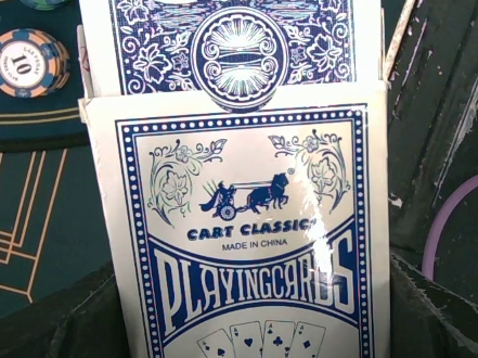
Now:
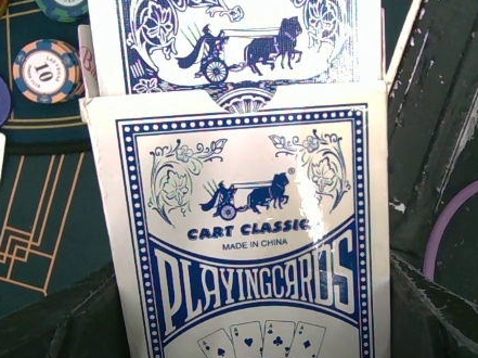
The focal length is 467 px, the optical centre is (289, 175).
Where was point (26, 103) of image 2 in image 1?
[3, 97]
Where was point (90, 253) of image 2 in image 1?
[75, 253]
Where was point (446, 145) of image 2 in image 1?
[443, 138]
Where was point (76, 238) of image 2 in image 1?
[60, 238]
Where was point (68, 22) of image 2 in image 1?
[46, 10]
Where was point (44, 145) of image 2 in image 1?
[24, 142]
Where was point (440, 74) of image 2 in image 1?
[438, 64]
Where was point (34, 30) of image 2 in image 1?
[9, 19]
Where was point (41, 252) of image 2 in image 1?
[24, 253]
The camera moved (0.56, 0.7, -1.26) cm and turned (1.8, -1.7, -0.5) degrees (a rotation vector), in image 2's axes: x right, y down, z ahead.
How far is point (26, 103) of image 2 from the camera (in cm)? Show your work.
In image 1: (3, 97)
Lens distortion: small
With the camera's turn undone = (3, 97) rotated by (-1.8, 1.7, 0.5) degrees = (24, 111)
Disparity in y = 111 - 103 = 8 px, too small to triangulate
Depth ~ 32.2 cm
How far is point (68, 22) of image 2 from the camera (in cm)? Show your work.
In image 1: (46, 10)
Lens distortion: small
With the camera's turn undone = (46, 10) rotated by (-1.8, 1.7, 0.5) degrees = (67, 27)
Disparity in y = 27 - 22 = 5 px, too small to triangulate
Depth ~ 31.5 cm
